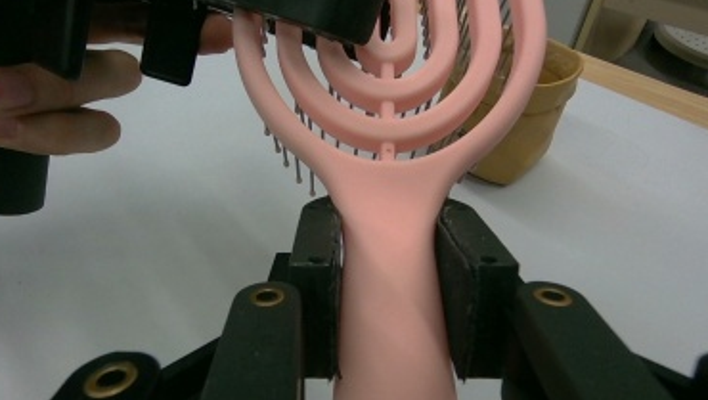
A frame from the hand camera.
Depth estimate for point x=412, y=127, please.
About 97 millimetres.

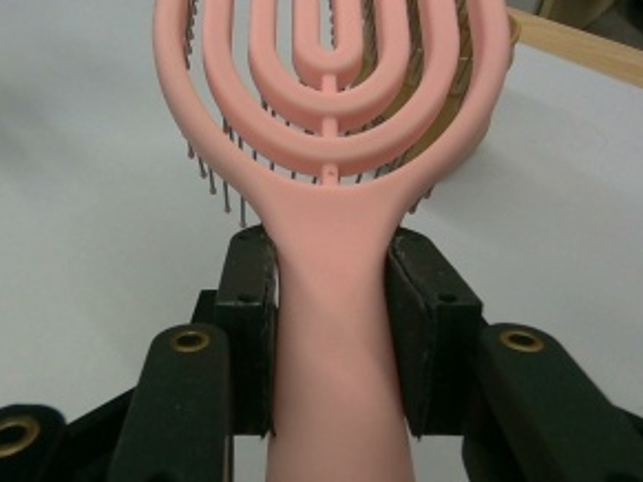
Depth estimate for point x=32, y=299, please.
About 223 millimetres.

